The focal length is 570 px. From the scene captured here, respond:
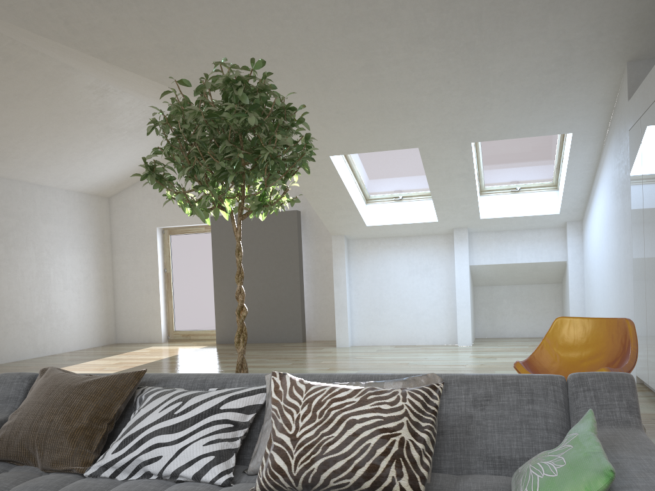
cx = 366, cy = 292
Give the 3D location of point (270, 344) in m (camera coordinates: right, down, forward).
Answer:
(-1.60, 0.87, 9.47)

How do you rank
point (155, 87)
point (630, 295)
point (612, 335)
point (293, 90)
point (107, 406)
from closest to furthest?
point (107, 406) < point (612, 335) < point (630, 295) < point (293, 90) < point (155, 87)

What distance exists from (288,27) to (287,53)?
303mm

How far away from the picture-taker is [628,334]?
3.50 m

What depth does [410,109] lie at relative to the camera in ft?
18.9

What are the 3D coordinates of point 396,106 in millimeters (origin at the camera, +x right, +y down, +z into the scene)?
(297, -1879, 5727)

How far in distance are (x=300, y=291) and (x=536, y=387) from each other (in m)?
7.90

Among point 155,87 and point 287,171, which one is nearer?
point 287,171

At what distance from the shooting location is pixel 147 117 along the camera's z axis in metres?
8.53

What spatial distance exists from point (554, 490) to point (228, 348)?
27.6 feet

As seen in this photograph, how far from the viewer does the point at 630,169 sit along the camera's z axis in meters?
5.01

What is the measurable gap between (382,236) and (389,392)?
703 cm

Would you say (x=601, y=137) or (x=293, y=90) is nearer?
(x=293, y=90)

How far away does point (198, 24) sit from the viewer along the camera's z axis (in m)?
4.84

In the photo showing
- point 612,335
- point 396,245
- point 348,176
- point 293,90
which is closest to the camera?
point 612,335

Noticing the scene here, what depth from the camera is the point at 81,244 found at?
1002 cm

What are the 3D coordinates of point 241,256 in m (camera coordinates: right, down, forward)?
(-0.57, -0.17, 2.60)

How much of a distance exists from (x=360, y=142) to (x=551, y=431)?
5066 millimetres

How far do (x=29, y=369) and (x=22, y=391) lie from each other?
6211mm

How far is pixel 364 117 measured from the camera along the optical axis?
593 centimetres

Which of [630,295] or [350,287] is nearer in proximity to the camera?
[630,295]

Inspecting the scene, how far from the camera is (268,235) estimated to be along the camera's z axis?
9.69 meters

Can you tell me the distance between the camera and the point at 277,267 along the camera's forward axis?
9.67 metres
